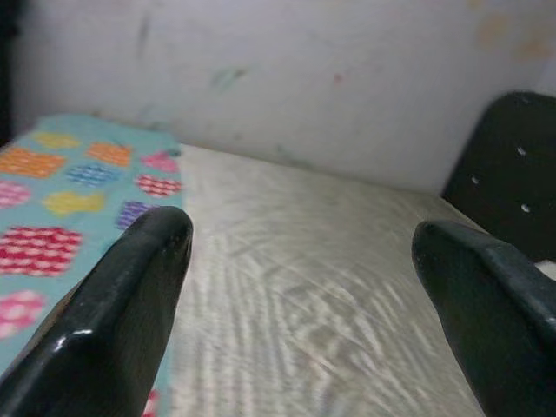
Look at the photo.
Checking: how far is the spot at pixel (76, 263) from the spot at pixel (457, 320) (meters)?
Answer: The distance is about 0.674 m.
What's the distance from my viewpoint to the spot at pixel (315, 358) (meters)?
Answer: About 0.584 m.
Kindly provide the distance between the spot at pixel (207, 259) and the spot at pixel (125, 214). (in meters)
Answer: ~0.226 m
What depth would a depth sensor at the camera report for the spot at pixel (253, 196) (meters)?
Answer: Looks like 1.080 m.
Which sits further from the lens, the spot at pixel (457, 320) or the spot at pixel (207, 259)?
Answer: That's the spot at pixel (207, 259).
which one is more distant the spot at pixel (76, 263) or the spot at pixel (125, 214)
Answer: I think the spot at pixel (125, 214).
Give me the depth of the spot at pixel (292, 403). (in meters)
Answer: Somewhere near 0.497 m.
